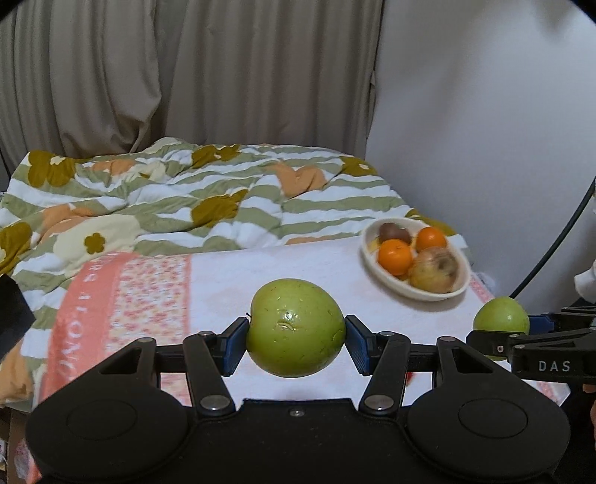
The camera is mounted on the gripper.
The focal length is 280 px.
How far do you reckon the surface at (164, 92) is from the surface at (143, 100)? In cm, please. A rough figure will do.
About 14 cm.
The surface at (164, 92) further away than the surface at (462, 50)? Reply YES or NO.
YES.
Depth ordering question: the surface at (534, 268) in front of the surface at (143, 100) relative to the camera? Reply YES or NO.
YES.
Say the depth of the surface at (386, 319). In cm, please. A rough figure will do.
About 36 cm.
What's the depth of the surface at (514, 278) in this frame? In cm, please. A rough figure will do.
About 71 cm.
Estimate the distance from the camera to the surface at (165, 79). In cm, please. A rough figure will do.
About 101 cm.
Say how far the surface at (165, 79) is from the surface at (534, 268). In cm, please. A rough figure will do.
About 158 cm.
